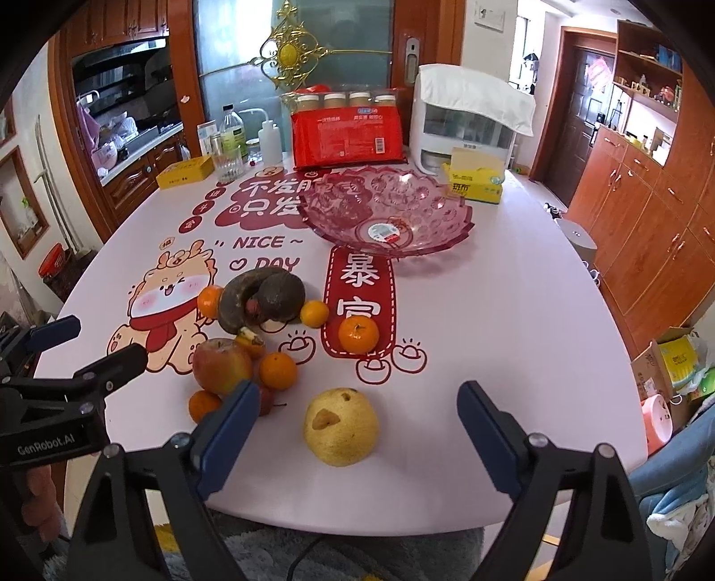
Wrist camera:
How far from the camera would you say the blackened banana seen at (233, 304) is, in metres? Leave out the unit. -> 0.298
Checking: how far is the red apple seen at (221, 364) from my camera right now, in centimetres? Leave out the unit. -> 23.3
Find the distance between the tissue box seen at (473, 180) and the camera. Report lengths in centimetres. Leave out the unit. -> 51.8
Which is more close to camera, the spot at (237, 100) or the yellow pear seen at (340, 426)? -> yellow pear seen at (340, 426)
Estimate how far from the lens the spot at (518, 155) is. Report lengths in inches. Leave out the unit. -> 100.9
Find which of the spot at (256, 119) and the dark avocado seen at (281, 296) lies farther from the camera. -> spot at (256, 119)
